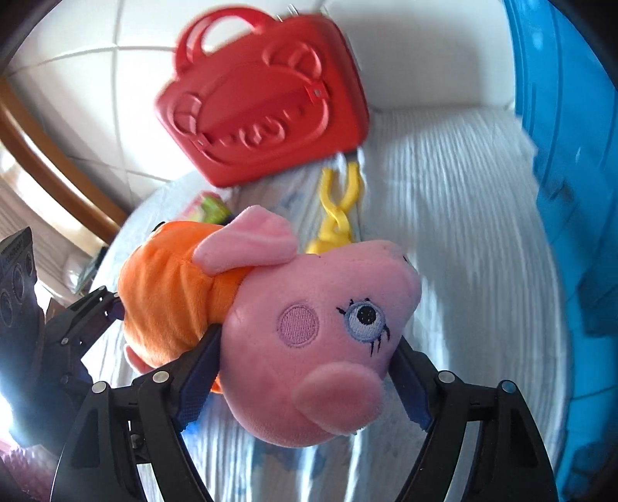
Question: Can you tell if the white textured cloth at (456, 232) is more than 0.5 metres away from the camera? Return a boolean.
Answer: false

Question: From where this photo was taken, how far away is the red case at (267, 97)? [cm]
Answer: around 25 centimetres

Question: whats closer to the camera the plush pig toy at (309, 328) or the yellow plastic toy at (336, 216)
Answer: the plush pig toy

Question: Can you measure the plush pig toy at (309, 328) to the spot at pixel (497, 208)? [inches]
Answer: around 11 inches

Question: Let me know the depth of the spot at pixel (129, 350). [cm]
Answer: around 13 centimetres

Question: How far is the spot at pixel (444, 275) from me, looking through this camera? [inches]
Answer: around 8 inches

